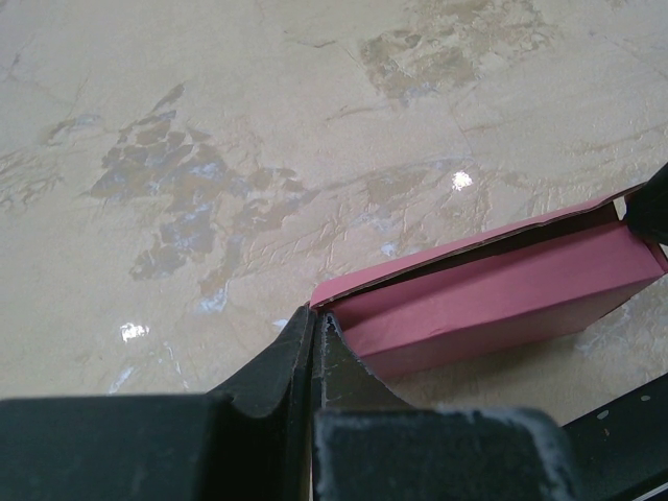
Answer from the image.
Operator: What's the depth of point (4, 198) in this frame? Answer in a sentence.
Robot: Seen from the camera, point (4, 198) lies at a depth of 310 mm.
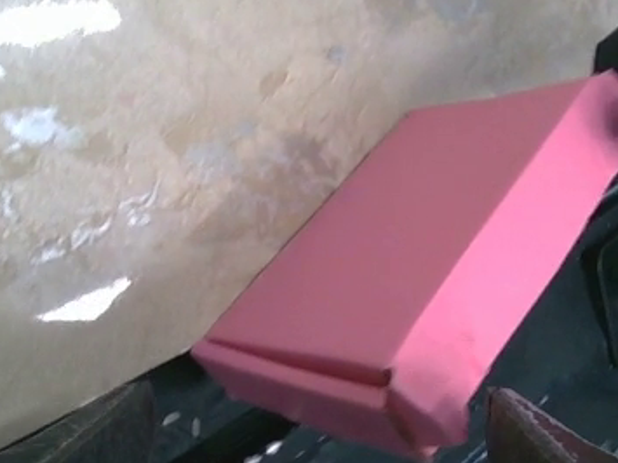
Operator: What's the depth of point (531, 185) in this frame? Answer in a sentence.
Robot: Seen from the camera, point (531, 185) lies at a depth of 177 mm.
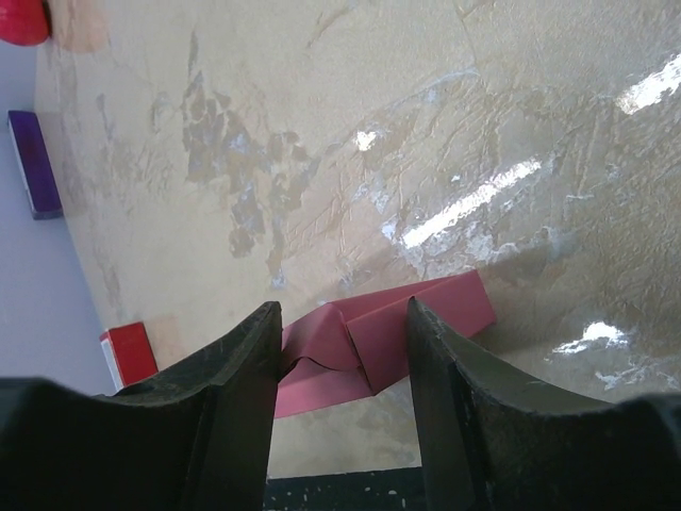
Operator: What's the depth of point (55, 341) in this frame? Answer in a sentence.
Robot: Seen from the camera, point (55, 341) lies at a depth of 689 mm.
